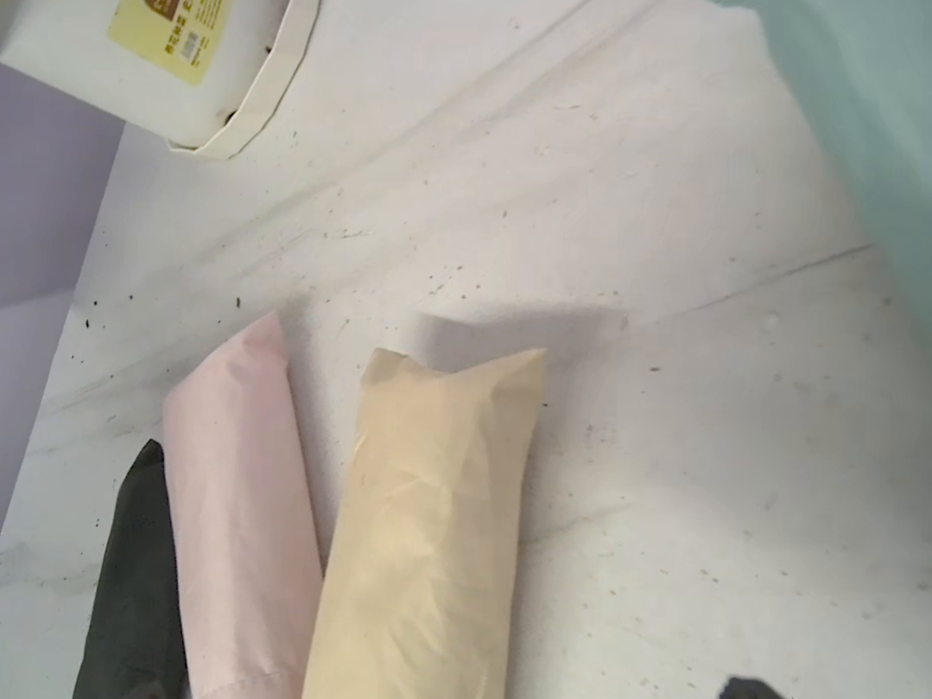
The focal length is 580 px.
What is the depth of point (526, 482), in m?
0.203
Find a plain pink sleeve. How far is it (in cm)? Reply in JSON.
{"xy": [240, 505], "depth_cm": 24.7}
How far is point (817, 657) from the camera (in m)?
0.142
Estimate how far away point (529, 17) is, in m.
0.245
